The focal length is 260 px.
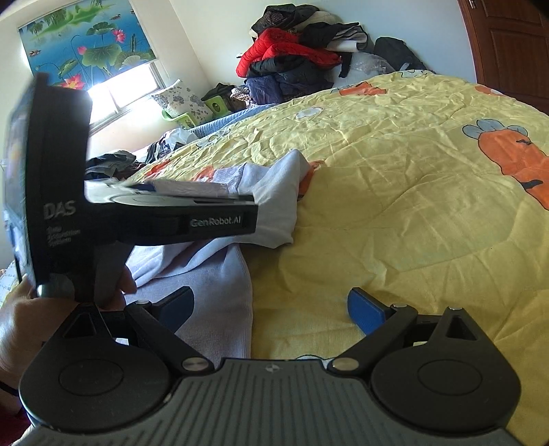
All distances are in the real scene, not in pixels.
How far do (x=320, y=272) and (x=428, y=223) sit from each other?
3.54 inches

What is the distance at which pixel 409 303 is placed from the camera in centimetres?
12.5

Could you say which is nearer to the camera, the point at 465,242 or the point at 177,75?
the point at 465,242

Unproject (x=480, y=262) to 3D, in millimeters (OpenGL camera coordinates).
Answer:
(132, -21, -119)

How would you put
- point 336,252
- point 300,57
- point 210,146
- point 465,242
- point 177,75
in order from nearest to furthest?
point 465,242 → point 336,252 → point 210,146 → point 300,57 → point 177,75

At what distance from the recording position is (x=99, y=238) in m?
0.097

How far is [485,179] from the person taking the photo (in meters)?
0.166

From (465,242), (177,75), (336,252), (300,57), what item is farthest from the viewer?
(177,75)

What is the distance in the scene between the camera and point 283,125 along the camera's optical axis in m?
0.505

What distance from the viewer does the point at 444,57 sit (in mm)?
1179

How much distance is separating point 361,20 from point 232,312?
6.919 ft

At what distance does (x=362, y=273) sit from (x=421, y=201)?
3.39 inches

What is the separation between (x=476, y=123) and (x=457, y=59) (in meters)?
1.748

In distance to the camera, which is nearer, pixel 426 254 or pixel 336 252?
pixel 426 254

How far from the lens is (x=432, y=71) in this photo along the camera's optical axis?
3.957 ft

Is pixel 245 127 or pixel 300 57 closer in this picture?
pixel 245 127

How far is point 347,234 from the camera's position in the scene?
0.193 m

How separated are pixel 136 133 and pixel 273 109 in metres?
2.015

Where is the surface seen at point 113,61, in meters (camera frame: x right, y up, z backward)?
(-1.506, 1.613, -1.693)

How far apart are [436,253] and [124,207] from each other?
0.181 metres

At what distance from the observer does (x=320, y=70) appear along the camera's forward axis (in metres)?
1.330

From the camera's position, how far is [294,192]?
0.231m

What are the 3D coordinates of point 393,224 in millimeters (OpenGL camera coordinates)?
(94, 4, -180)
